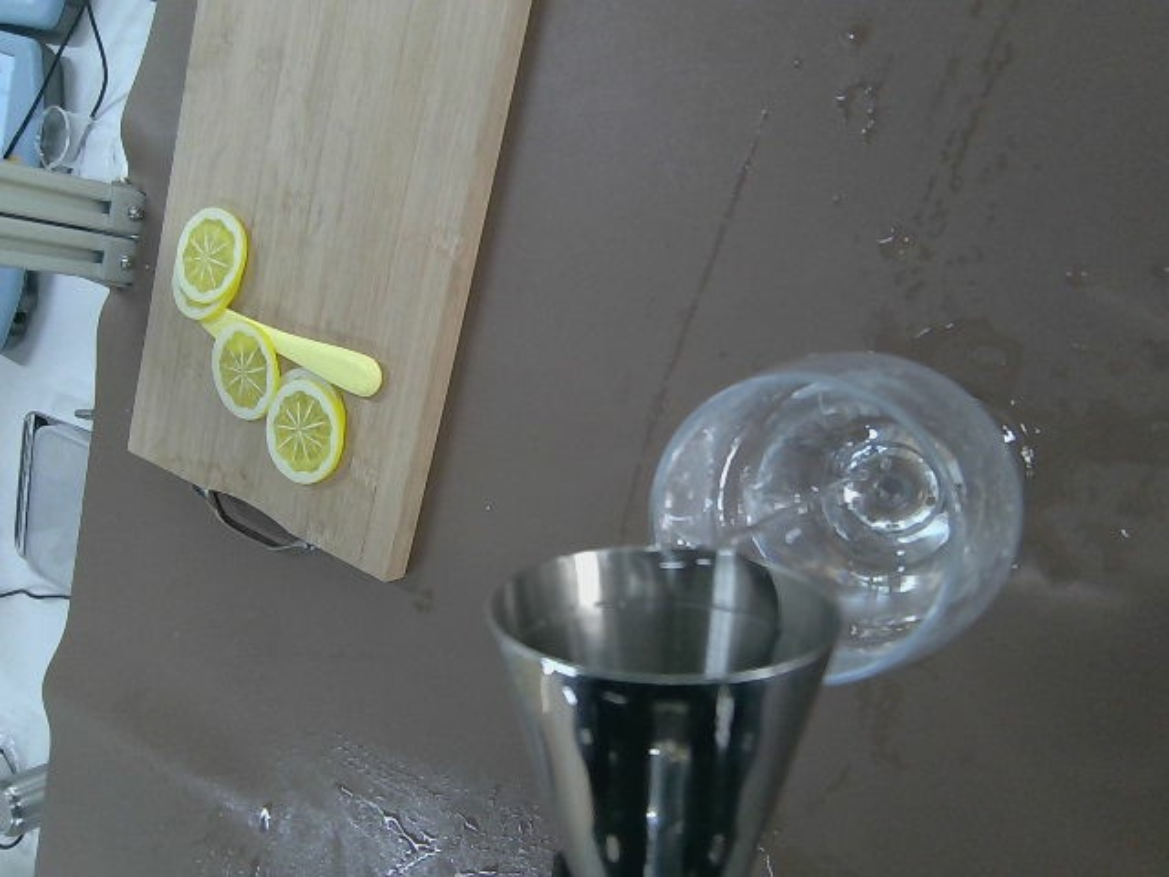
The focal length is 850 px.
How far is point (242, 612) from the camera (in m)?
0.55
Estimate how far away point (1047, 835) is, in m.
0.32
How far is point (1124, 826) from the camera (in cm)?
31.0
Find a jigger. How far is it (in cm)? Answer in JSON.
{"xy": [618, 658], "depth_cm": 17.9}
